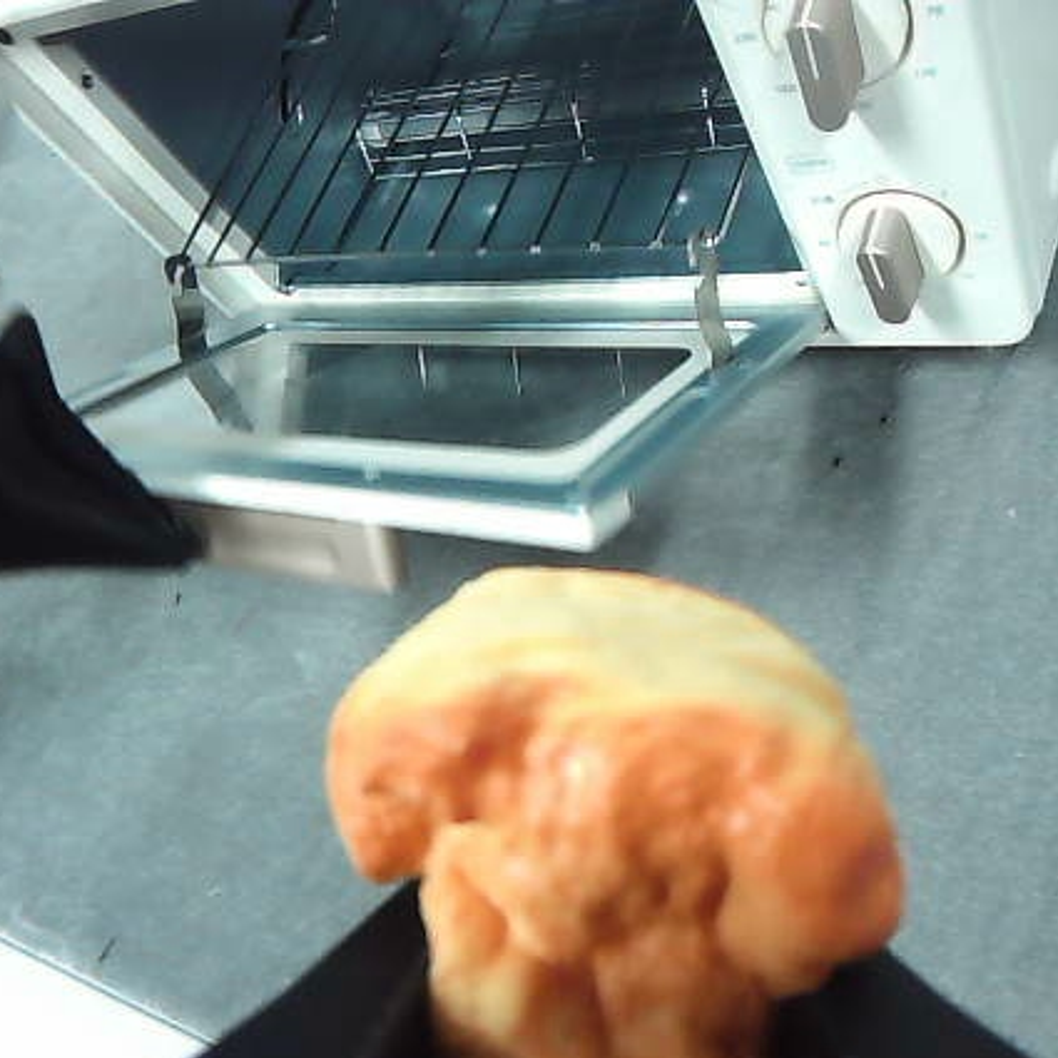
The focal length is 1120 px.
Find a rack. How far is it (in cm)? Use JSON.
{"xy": [504, 138], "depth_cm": 54.2}
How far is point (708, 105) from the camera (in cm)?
49.1
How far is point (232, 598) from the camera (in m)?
0.50
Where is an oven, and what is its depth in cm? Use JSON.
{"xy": [954, 200], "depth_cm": 31.2}
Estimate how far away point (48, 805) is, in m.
0.49
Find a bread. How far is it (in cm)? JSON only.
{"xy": [618, 795], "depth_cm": 8.0}
